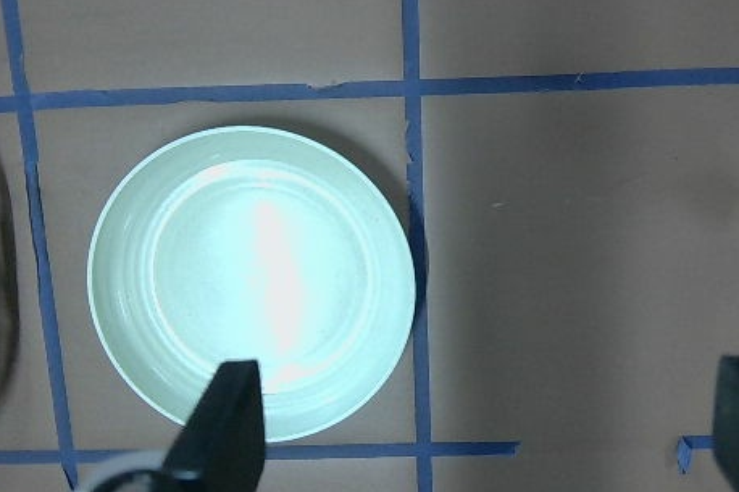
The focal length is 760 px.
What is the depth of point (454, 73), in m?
0.448
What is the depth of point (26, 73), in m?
0.451
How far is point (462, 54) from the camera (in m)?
0.445
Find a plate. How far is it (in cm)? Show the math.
Position in the image: (246, 244)
Endpoints: (91, 250), (413, 312)
Size in the image = √((413 - 91)² + (312 - 250)²) = 328 px
True size ≈ 19.8 cm
Distance from the camera = focal length · true size / size in the image = 760 · 19.8 / 328 = 45.9 cm
